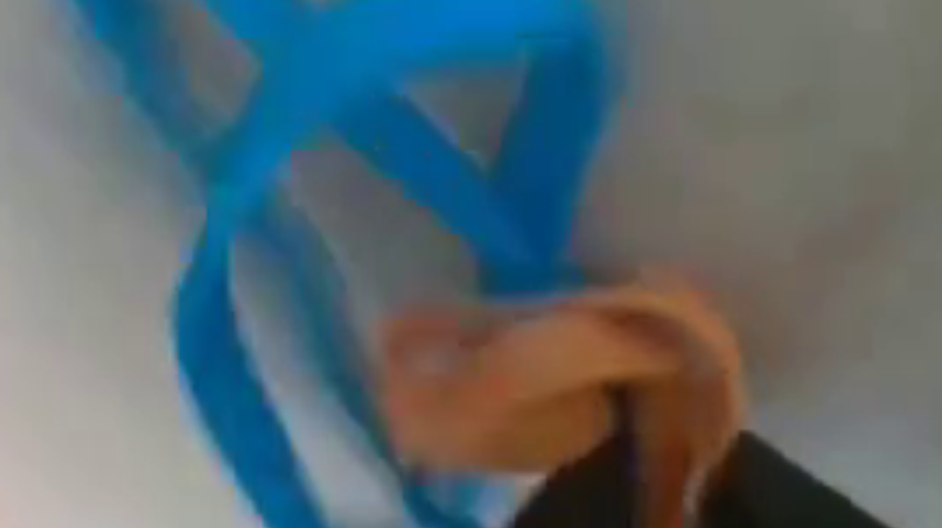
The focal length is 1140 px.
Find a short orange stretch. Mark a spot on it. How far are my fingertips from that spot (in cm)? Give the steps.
Where the fingertips would meet: pixel (688, 475), depth ~ 10.9 cm
Short orange stretch: pixel (513, 375), depth ~ 9.9 cm
Forward = object depth - fingertip depth = 9.9 - 10.9 = -1.0 cm
Right of the fingertips ~ -1.6 cm
Down from the fingertips ~ -1.0 cm
Straight-line distance = sqrt(forward**2 + right**2 + down**2) = sqrt((-1.0)**2 + (-1.6)**2 + (-1.0)**2) = 2.1 cm
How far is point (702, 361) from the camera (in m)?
0.099
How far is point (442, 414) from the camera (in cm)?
10.3
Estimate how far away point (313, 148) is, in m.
0.096
